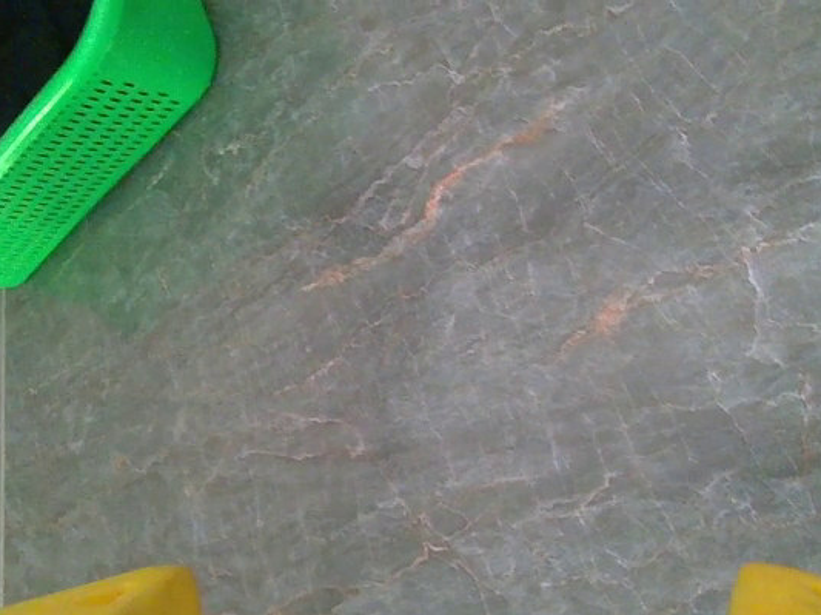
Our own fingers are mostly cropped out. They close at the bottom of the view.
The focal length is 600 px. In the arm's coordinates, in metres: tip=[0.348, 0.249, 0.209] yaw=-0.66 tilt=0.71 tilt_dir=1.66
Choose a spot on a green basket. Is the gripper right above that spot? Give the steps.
Green basket: pixel (137, 70)
Going straight down, the gripper lands at: (687, 463)
Error right in the image ~ -0.281 m
Error up in the image ~ 0.216 m
Image right, in the arm's axes = (cos(yaw), sin(yaw)) = (cos(-0.66), sin(-0.66)) = (0.790, -0.613)
Image up, in the arm's axes = (-sin(yaw), cos(yaw)) = (0.613, 0.790)
Move = error right * image right + error up * image up = -0.281 * (0.790, -0.613) + 0.216 * (0.613, 0.790) = (-0.090, 0.343) m
Target = tip + move = (0.348, 0.249) + (-0.090, 0.343) = (0.258, 0.592) m
Length of the move = sqrt((-0.090)**2 + 0.343**2) = 0.355 m
Lined up (within 0.02 m)? 0.355 >= 0.02, so no
